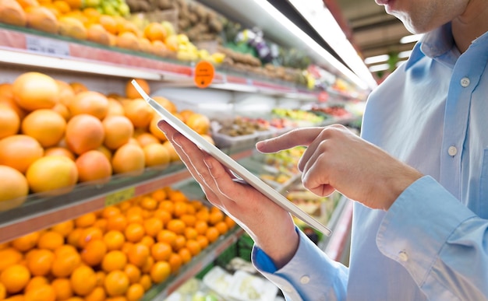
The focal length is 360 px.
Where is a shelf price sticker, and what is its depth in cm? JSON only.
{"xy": [47, 46], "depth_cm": 60.2}
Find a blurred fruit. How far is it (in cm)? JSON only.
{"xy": [52, 174], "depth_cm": 59.1}
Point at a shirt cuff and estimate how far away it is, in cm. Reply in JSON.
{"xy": [420, 225], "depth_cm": 36.1}
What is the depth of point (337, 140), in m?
0.388
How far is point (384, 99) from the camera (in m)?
0.663
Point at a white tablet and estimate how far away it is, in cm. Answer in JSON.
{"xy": [231, 163], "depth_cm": 35.6}
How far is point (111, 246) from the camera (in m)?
0.822
